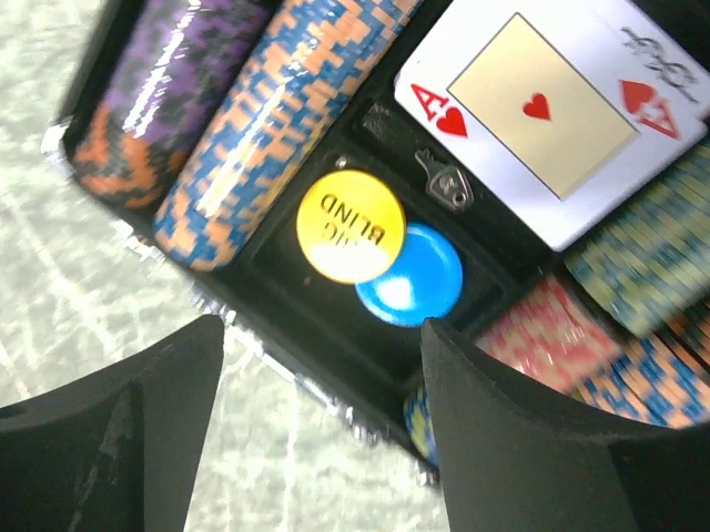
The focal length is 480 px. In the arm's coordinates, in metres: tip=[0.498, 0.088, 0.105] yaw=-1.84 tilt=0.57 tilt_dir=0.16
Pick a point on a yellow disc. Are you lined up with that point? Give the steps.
Yellow disc: pixel (351, 215)
Spot straight below the gripper: (367, 252)
Offset right in the picture ≈ -0.007 m
Offset up in the picture ≈ 0.016 m
Picture right, in the arm's axes = (cos(yaw), sin(yaw)) = (cos(-1.84), sin(-1.84)) = (-0.266, -0.964)
Picture up, in the arm's axes = (-sin(yaw), cos(yaw)) = (0.964, -0.266)
Move = offset right · picture right + offset up · picture up = -0.007 · (-0.266, -0.964) + 0.016 · (0.964, -0.266) = (0.017, 0.002) m
Goal = tip + move = (0.498, 0.088) + (0.017, 0.002) = (0.515, 0.090) m
Length of the move = √(0.017² + 0.002²) = 0.017 m
Lined up (within 0.02 m)? 0.017 < 0.02, so yes
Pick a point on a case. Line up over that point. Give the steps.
Case: pixel (347, 357)
Spot straight below the gripper: (367, 252)
Offset right in the picture ≈ -0.007 m
Offset up in the picture ≈ -0.051 m
Picture right, in the arm's axes = (cos(yaw), sin(yaw)) = (cos(-1.84), sin(-1.84)) = (-0.266, -0.964)
Picture up, in the arm's axes = (-sin(yaw), cos(yaw)) = (0.964, -0.266)
Move = offset right · picture right + offset up · picture up = -0.007 · (-0.266, -0.964) + (-0.051) · (0.964, -0.266) = (-0.047, 0.020) m
Goal = tip + move = (0.498, 0.088) + (-0.047, 0.020) = (0.451, 0.108) m
Length of the move = √((-0.047)² + 0.020²) = 0.051 m
Lined up before the move (within 0.02 m)? 0.051 ≥ 0.02, so no
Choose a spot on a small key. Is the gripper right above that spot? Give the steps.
Small key: pixel (448, 185)
Spot straight below the gripper: (367, 252)
Offset right in the picture ≈ 0.033 m
Offset up in the picture ≈ 0.029 m
Picture right, in the arm's axes = (cos(yaw), sin(yaw)) = (cos(-1.84), sin(-1.84)) = (-0.266, -0.964)
Picture up, in the arm's axes = (-sin(yaw), cos(yaw)) = (0.964, -0.266)
Move = offset right · picture right + offset up · picture up = 0.033 · (-0.266, -0.964) + 0.029 · (0.964, -0.266) = (0.019, -0.040) m
Goal = tip + move = (0.498, 0.088) + (0.019, -0.040) = (0.517, 0.048) m
Length of the move = √(0.019² + (-0.040)²) = 0.044 m
Lined up (within 0.02 m)? 0.044 ≥ 0.02, so no
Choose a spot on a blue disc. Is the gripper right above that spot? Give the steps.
Blue disc: pixel (413, 294)
Spot straight below the gripper: (367, 252)
Offset right in the picture ≈ 0.020 m
Offset up in the picture ≈ -0.021 m
Picture right, in the arm's axes = (cos(yaw), sin(yaw)) = (cos(-1.84), sin(-1.84)) = (-0.266, -0.964)
Picture up, in the arm's axes = (-sin(yaw), cos(yaw)) = (0.964, -0.266)
Move = offset right · picture right + offset up · picture up = 0.020 · (-0.266, -0.964) + (-0.021) · (0.964, -0.266) = (-0.026, -0.014) m
Goal = tip + move = (0.498, 0.088) + (-0.026, -0.014) = (0.472, 0.074) m
Length of the move = √((-0.026)² + (-0.014)²) = 0.030 m
Lined up (within 0.02 m)? 0.030 ≥ 0.02, so no
